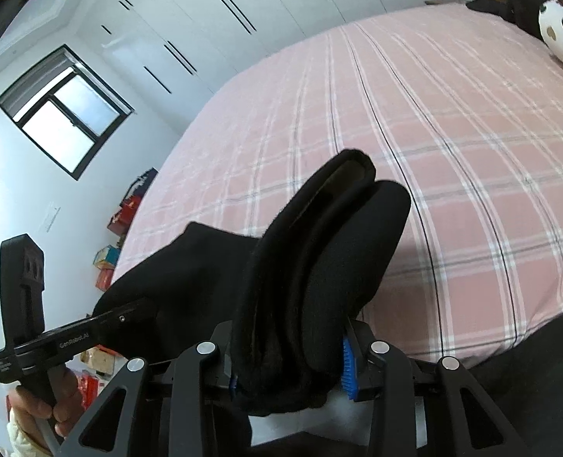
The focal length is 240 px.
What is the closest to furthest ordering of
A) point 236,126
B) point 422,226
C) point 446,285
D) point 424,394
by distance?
point 424,394
point 446,285
point 422,226
point 236,126

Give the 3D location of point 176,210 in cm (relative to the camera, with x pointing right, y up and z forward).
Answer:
(-28.9, 5.3, 61.7)

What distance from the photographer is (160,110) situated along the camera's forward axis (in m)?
2.482

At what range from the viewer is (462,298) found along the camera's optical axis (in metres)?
0.177

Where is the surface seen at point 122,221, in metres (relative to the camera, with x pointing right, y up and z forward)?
(-1.328, 0.075, 1.684)

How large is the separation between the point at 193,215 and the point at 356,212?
492mm

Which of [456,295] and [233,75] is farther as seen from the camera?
[233,75]

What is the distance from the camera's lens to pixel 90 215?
1750 mm

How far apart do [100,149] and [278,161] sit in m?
2.452

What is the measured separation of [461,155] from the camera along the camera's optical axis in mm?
250

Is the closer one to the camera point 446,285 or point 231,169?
point 446,285

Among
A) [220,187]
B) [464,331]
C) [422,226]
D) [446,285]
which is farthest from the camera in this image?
[220,187]

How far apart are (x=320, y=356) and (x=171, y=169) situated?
0.934 m

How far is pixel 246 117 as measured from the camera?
72.2 cm

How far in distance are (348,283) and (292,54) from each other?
128.0 centimetres

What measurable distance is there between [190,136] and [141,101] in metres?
2.168

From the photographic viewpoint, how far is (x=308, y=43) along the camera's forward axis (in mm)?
1012

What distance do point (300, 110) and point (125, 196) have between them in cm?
222.9

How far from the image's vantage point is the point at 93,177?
5.895 feet

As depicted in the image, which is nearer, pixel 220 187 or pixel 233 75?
pixel 220 187

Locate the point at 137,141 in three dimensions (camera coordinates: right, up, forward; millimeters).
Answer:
(-1651, 1019, 2261)

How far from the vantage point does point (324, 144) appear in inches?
16.39

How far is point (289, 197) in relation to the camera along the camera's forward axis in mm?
386
